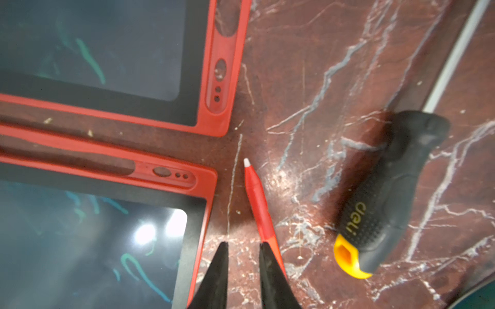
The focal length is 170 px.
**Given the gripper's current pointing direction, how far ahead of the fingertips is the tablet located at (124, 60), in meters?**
0.018

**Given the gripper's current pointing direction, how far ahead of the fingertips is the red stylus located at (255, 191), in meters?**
0.014

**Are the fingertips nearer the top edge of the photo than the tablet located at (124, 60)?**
Nope

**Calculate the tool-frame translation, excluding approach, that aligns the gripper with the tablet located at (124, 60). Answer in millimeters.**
left 51, up 87

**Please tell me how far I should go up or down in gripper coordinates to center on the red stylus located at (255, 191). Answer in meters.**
up 0.027

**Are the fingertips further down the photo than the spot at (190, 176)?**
Yep

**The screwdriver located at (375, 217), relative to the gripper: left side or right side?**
right

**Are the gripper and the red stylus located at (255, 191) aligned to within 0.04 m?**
Yep

